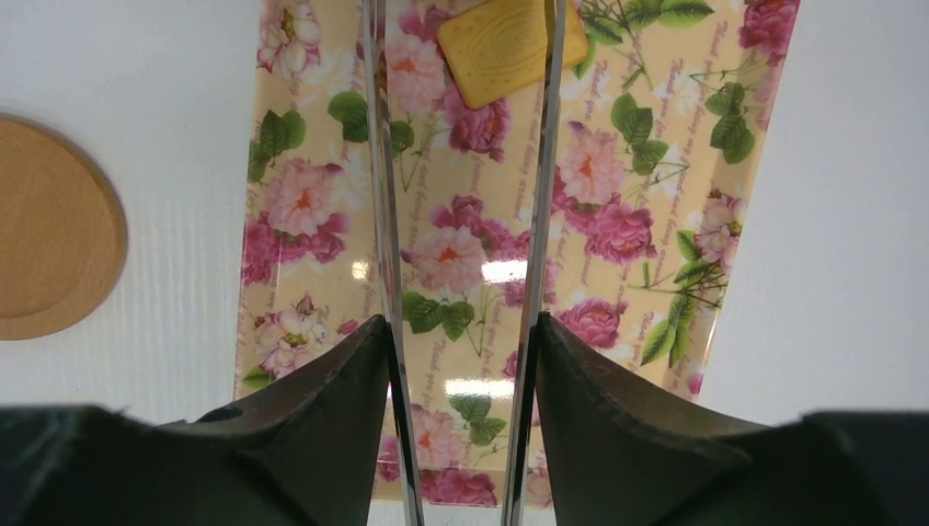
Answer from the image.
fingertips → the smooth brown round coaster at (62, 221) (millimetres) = 169
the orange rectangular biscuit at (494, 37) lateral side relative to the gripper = right
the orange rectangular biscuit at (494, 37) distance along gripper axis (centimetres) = 11.0
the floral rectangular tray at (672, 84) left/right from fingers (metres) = 0.094 to the right
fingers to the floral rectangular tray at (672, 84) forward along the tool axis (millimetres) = 116
